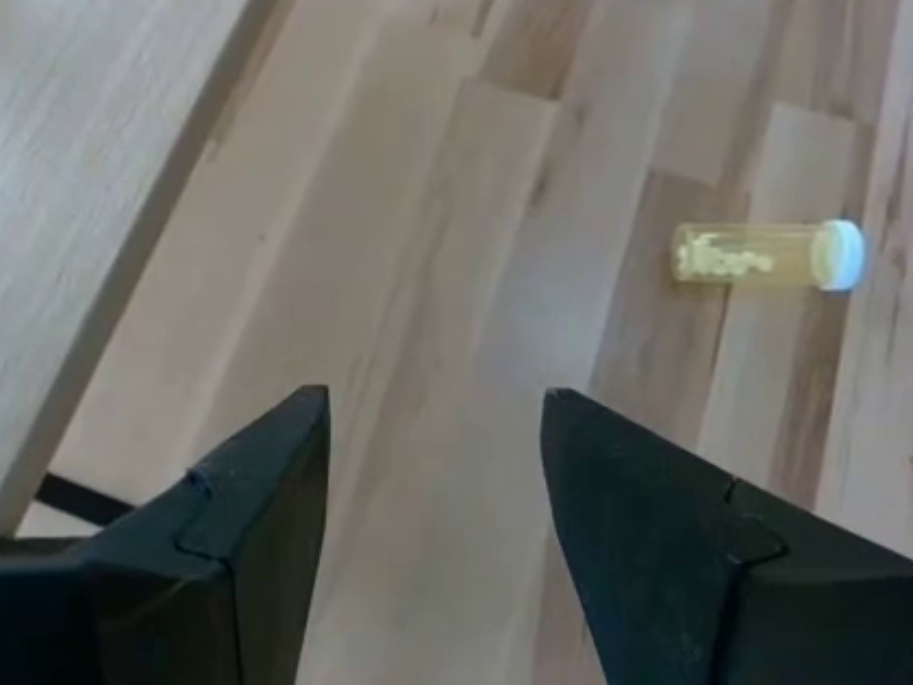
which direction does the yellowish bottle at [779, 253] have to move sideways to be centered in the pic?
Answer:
left
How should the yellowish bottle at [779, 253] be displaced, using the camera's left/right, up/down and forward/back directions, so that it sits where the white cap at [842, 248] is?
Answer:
right 14 mm / up 1 mm / back 18 mm
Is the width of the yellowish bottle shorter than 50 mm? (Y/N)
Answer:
Y
